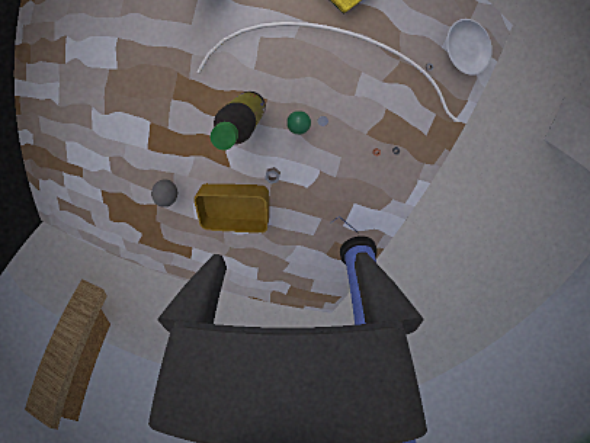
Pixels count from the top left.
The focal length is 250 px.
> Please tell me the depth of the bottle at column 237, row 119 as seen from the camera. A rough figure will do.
around 27 centimeters
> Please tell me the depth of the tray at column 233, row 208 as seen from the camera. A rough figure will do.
around 51 centimeters
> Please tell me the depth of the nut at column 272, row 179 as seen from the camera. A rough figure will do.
around 46 centimeters
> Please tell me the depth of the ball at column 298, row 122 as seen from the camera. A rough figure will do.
around 36 centimeters
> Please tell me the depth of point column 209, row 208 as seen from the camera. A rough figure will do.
around 51 centimeters
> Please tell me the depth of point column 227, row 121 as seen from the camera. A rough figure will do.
around 26 centimeters
